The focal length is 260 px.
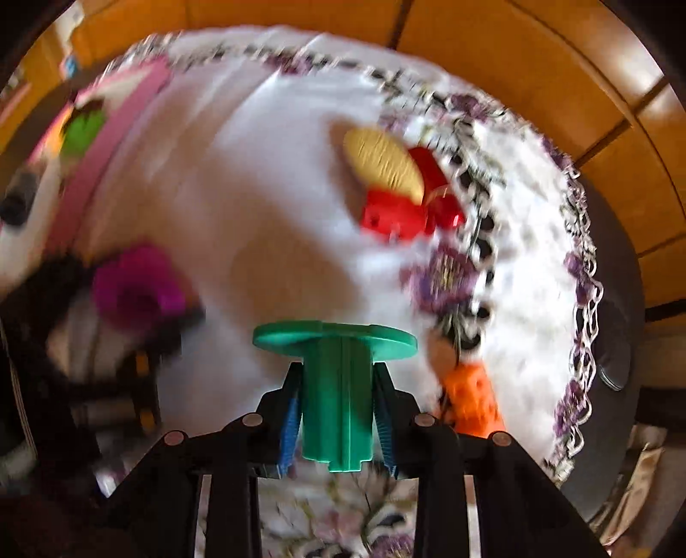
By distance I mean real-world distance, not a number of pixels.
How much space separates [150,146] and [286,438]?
242mm

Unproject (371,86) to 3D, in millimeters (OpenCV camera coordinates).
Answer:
(34, -216, 200)

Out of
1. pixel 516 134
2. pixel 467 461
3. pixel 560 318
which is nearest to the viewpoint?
pixel 467 461

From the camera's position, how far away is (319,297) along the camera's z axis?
15.2 centimetres

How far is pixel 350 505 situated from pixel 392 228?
17.2 cm

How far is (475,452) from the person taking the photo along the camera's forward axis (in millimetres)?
64

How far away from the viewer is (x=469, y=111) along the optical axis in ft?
0.70

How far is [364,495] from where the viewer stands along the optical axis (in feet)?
0.42

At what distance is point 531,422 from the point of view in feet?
0.50

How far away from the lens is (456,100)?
0.21 metres

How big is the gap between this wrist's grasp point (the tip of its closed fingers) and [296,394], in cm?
4.1

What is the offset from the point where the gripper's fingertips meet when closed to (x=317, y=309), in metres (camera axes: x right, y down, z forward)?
(-0.012, -0.031, 0.021)

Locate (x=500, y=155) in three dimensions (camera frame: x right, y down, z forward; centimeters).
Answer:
(17.0, -15.0, 20.5)

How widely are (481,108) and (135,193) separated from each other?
367mm

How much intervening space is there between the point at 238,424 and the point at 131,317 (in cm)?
9.8

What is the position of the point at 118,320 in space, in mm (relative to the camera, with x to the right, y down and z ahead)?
(-125, 12, 112)

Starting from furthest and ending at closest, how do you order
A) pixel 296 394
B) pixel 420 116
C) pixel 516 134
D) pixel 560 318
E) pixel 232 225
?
pixel 516 134 > pixel 420 116 > pixel 560 318 > pixel 232 225 > pixel 296 394

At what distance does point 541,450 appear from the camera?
14.7 cm

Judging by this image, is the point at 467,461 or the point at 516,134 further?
the point at 516,134

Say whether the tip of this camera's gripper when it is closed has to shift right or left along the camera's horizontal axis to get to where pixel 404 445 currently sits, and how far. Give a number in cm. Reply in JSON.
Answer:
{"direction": "right", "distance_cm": 1.9}

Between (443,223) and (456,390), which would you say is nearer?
(456,390)

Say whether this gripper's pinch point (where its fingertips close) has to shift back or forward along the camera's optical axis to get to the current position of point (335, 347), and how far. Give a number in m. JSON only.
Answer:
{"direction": "back", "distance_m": 0.036}

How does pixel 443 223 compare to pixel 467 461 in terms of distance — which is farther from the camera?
pixel 443 223

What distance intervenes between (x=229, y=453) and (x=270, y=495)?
94mm

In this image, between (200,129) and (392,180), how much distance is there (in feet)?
0.54

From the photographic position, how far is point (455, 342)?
0.516 feet

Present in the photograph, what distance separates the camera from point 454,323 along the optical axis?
0.16 m
